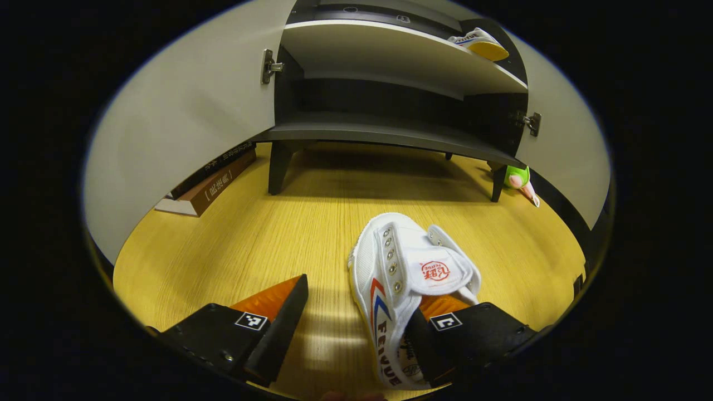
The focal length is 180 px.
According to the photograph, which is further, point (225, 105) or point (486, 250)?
point (486, 250)

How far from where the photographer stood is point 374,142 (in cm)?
21.9

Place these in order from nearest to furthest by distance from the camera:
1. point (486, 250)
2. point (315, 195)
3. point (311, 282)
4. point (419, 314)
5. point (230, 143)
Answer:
point (419, 314) → point (230, 143) → point (311, 282) → point (486, 250) → point (315, 195)

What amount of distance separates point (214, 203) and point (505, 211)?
1.947 feet

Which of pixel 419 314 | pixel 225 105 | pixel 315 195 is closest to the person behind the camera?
pixel 419 314

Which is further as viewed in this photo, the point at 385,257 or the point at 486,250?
the point at 486,250

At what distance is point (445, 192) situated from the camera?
335mm

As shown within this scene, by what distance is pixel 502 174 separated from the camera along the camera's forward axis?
0.278 m

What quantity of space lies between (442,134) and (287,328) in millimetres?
364

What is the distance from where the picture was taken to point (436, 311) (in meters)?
0.077

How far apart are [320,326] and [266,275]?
0.084 m

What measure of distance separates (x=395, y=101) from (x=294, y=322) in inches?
20.79

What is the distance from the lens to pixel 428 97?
0.386m

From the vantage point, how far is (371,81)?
35.6 centimetres

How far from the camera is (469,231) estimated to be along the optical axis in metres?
0.240

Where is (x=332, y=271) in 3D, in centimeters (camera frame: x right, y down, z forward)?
(-2.4, 8.5, 17.9)

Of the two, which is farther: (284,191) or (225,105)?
(284,191)

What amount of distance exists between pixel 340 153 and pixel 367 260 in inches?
15.03

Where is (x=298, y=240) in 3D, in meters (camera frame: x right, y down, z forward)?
(-0.070, 0.054, 0.211)

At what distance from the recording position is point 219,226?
0.679 feet

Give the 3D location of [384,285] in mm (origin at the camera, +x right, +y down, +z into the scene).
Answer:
(21, 65, 111)

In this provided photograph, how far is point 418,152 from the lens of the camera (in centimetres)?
53.8

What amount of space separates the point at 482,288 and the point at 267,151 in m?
0.596
